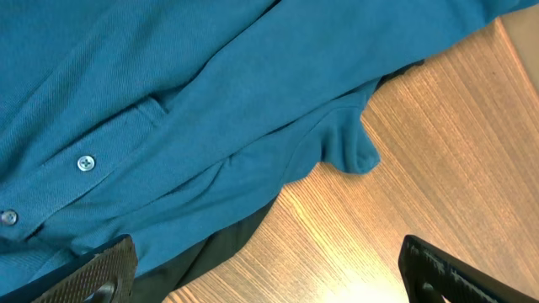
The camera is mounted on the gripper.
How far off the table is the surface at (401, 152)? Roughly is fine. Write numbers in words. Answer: zero inches
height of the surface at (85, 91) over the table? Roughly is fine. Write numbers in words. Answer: two inches
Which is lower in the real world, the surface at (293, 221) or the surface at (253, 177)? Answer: the surface at (293, 221)
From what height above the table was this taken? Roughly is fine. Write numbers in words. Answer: ten inches
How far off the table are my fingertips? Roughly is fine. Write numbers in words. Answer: seven inches
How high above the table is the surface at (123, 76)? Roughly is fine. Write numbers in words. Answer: two inches
